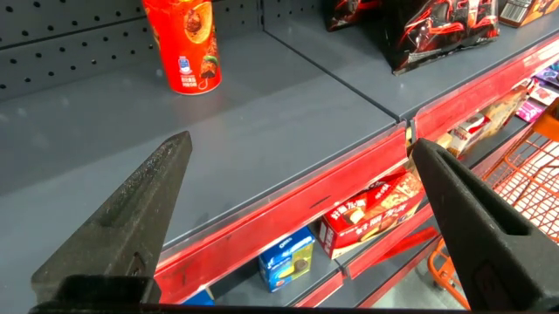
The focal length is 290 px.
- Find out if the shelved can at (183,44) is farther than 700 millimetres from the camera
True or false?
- False.
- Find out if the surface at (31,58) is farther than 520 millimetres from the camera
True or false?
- False.
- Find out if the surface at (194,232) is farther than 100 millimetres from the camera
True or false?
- True.
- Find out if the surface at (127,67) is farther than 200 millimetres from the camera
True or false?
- True.
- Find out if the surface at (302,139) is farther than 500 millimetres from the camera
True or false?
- False.
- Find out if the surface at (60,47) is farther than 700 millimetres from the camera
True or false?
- False.
